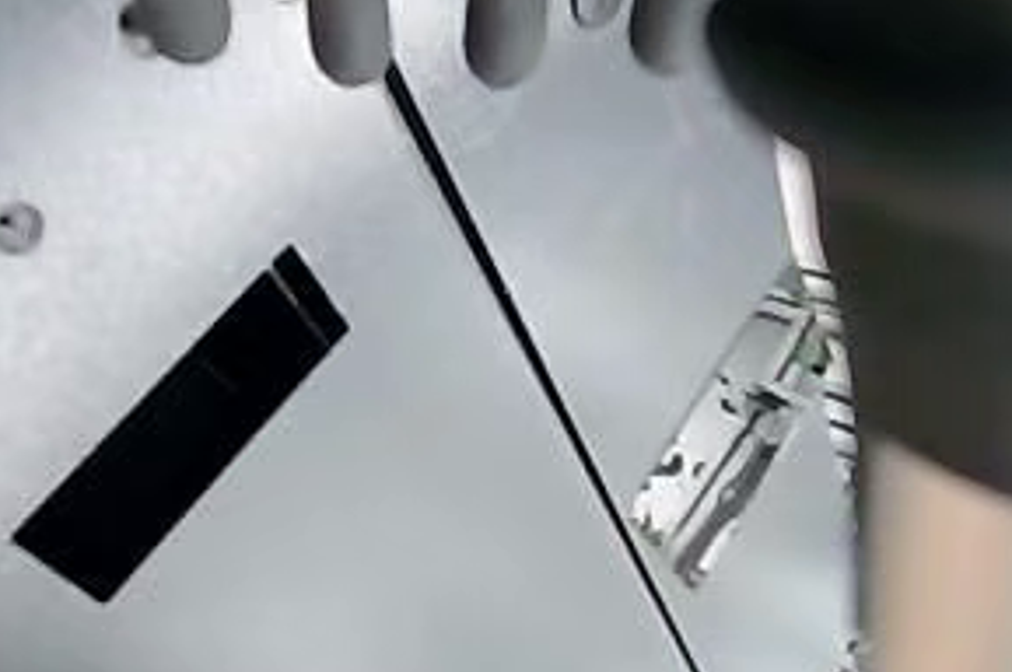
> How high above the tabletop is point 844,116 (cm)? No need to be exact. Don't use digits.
seventeen centimetres
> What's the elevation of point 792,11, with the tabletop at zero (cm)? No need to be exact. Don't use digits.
sixteen centimetres
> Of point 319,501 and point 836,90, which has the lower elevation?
point 319,501
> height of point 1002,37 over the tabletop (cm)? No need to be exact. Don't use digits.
eighteen centimetres
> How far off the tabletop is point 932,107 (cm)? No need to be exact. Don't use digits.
seventeen centimetres
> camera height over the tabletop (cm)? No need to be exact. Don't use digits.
twenty centimetres
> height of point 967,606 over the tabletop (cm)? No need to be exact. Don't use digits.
eighteen centimetres
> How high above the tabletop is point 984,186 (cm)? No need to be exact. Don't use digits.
eighteen centimetres
